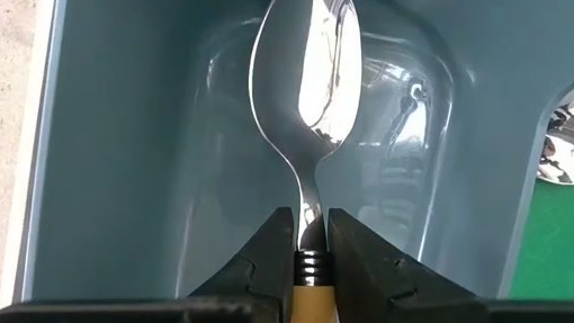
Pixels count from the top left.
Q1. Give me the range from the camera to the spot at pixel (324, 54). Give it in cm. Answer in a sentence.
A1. Along the camera's viewing axis, the spot at pixel (324, 54) is 10.4 cm out.

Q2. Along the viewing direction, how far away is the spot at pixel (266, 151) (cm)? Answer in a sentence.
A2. The spot at pixel (266, 151) is at a depth of 16.9 cm.

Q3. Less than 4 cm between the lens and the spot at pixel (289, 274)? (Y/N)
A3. N

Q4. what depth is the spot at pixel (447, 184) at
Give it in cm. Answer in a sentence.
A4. In this image, the depth of the spot at pixel (447, 184) is roughly 16.1 cm.

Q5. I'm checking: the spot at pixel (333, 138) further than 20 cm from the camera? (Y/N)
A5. N

